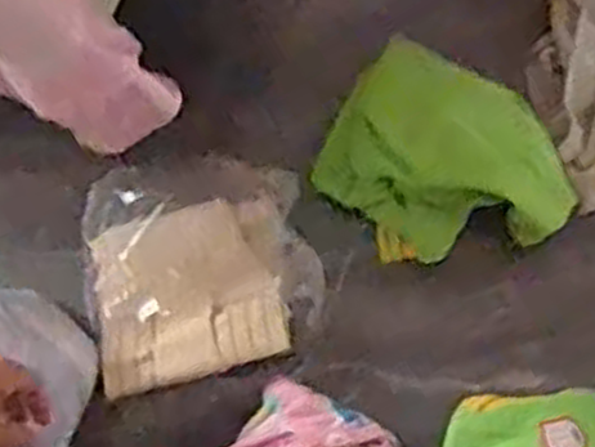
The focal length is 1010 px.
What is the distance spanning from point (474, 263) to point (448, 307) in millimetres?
66

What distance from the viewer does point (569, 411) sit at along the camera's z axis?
1.184m

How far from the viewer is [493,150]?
1270 millimetres

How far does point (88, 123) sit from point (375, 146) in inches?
14.83

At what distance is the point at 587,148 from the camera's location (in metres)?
1.282

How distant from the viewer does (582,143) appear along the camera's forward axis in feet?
4.198

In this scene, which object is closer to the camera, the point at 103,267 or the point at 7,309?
the point at 7,309

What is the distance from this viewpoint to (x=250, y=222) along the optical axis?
128.1cm

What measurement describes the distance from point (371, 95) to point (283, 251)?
236mm

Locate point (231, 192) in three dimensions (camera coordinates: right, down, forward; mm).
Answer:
(-82, -39, 1292)

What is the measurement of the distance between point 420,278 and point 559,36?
0.390m

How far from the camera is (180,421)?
4.183 ft

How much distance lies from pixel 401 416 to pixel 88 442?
386 mm

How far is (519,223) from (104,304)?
531mm

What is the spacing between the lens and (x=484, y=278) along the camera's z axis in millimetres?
1293

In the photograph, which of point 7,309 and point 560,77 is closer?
point 7,309

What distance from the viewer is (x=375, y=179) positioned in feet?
4.303

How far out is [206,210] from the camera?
1292 millimetres

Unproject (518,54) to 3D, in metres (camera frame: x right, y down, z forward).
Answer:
(0.317, -0.243, 1.429)

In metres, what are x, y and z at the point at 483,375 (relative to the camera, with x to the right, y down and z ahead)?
(0.239, 0.196, 1.282)

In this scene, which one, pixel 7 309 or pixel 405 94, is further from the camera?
pixel 405 94
